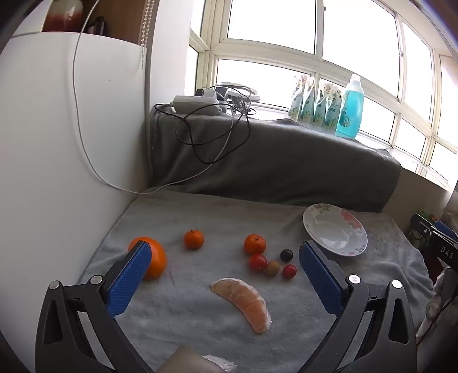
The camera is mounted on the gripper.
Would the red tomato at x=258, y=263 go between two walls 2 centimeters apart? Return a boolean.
False

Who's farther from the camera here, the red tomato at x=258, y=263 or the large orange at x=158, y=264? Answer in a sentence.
Measured from the camera, the farther of the red tomato at x=258, y=263 and the large orange at x=158, y=264 is the red tomato.

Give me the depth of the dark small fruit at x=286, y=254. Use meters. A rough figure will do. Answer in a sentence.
In this image, the depth of the dark small fruit at x=286, y=254 is roughly 0.29 meters.

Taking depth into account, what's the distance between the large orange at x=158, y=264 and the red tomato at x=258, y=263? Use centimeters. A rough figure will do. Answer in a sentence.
The distance separating the large orange at x=158, y=264 and the red tomato at x=258, y=263 is roughly 16 centimeters.

